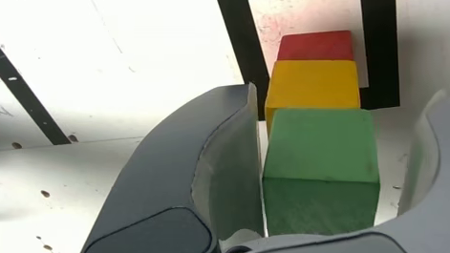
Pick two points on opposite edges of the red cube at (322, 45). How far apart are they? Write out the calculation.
Actual span ≈ 4.1 cm
Endpoints: (279, 45), (352, 45)
Apparent span = 352 − 279 = 73 px
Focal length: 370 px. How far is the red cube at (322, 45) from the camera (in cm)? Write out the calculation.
Distance = focal length × actual span ÷ apparent span = 370 × 4.1 ÷ 73 = 20.8 cm
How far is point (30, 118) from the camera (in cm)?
31.1
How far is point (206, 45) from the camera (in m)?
0.237
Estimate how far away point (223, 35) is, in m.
0.231
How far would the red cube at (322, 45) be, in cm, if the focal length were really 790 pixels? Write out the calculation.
Distance = focal length × actual span ÷ apparent span = 790 × 4.1 ÷ 73 = 44.4 cm
